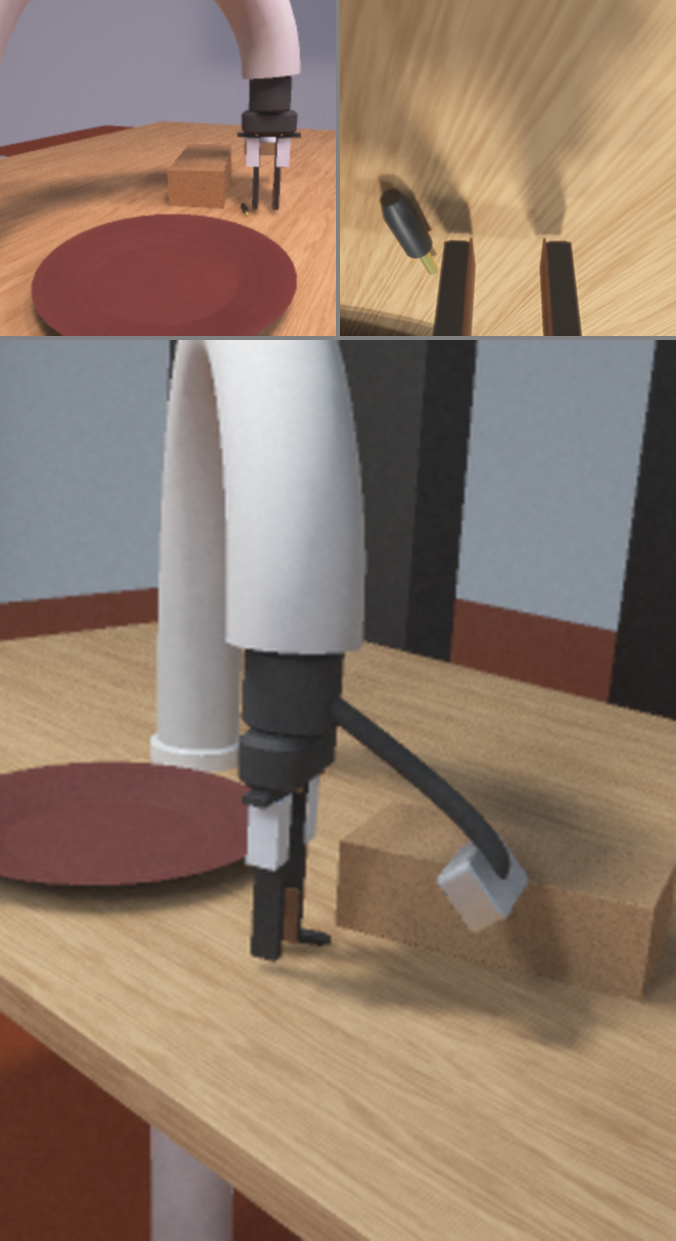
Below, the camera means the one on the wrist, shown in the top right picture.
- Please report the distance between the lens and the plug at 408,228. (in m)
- The plug at 408,228 sits 0.121 meters from the camera.
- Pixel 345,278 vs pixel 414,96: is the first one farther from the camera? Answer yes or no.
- Yes.
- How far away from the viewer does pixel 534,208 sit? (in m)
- From the viewpoint of this photo, pixel 534,208 is 0.128 meters away.
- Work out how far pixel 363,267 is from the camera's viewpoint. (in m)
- From the lens, pixel 363,267 is about 0.159 meters away.
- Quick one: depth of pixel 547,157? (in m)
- In this image, the depth of pixel 547,157 is roughly 0.109 meters.
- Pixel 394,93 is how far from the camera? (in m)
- Pixel 394,93 is at a depth of 0.093 meters.
